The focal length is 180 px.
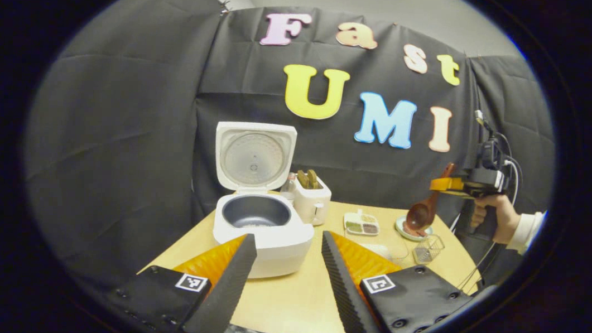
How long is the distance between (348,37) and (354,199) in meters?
0.602

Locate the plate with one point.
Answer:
(404, 230)

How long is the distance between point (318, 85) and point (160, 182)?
0.559m

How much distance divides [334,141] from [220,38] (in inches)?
22.04

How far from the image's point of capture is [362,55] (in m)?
0.405

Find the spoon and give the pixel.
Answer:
[423, 210]

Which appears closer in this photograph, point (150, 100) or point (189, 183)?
point (150, 100)

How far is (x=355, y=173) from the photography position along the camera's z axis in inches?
21.24

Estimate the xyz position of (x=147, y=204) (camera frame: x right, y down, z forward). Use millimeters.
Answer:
(-420, 130, 362)

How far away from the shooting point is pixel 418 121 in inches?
18.10

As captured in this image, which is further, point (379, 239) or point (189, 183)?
point (189, 183)

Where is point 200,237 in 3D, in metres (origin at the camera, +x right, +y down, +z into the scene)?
(-0.173, 0.150, 0.267)

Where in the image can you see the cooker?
[261,223]

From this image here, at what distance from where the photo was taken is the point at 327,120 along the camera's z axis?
0.487 metres

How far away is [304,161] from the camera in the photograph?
21.19 inches

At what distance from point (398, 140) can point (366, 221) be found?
298 mm

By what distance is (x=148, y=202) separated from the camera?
14.42 inches

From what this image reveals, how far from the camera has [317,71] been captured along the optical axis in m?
0.438

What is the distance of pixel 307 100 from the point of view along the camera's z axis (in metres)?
0.468
